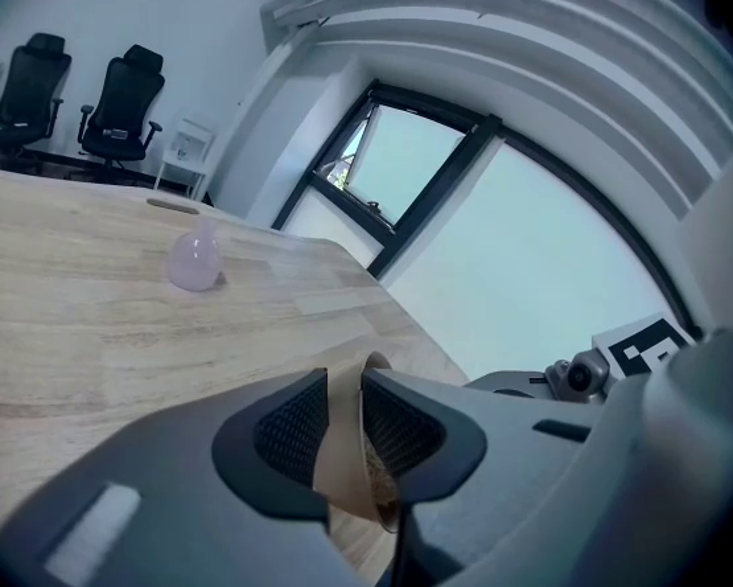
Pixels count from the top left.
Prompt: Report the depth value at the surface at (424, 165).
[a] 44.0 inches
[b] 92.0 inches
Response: a

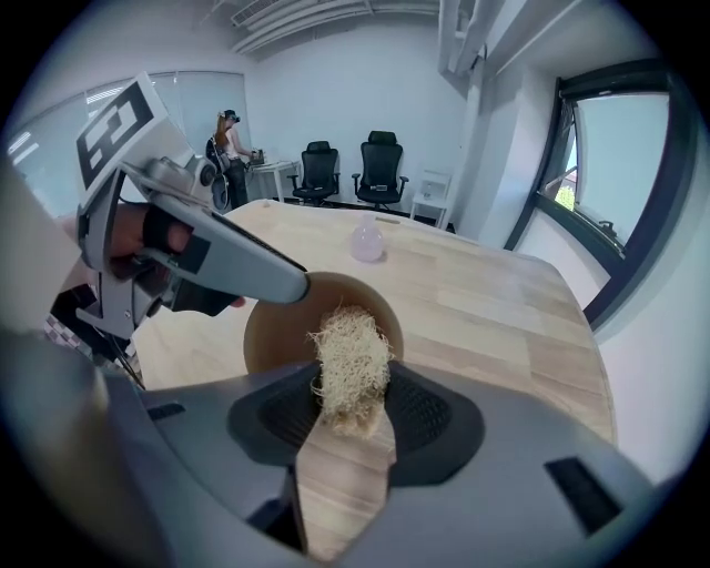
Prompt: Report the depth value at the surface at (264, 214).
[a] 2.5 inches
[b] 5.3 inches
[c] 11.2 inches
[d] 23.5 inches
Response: d

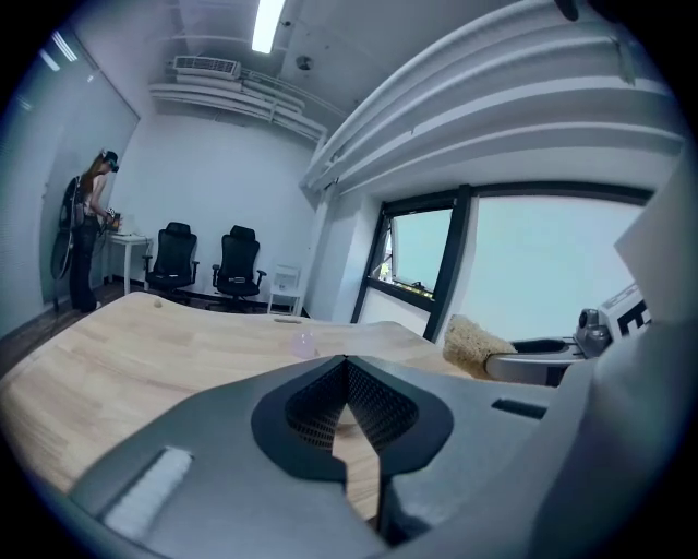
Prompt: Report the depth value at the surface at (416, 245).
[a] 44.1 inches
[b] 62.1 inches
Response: b

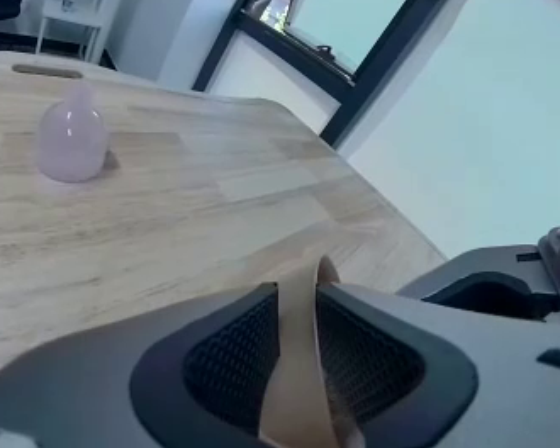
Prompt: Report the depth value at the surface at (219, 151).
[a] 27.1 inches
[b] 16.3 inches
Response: b

